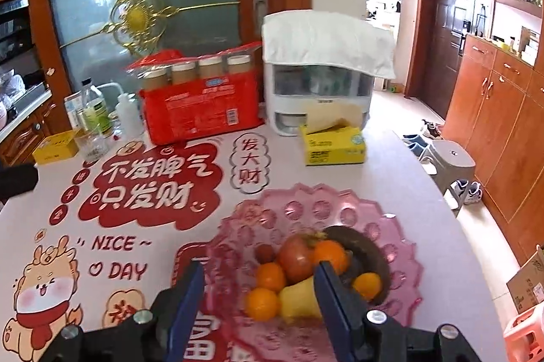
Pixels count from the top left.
<question>Asked to hand over the right-hand one of the two as seen in the picture, which would you give, the yellow fruit at pixel (369, 284) or the bright orange at pixel (261, 306)?</question>
<answer>The yellow fruit</answer>
<question>If told to leave out the narrower object, which of the bright orange at pixel (261, 306) or the yellow tissue box at pixel (334, 146) would you keep?</question>
<answer>The yellow tissue box</answer>
<question>For the sentence 'the bright orange at pixel (261, 306) is ___ than the yellow tissue box at pixel (334, 146)', which word would give a wrong statement, smaller or bigger?</question>
<answer>Bigger</answer>
<question>If this image were mirrored left-to-right, would the yellow fruit at pixel (369, 284) then be to the left or right of the bright orange at pixel (261, 306)?</question>
<answer>Left</answer>
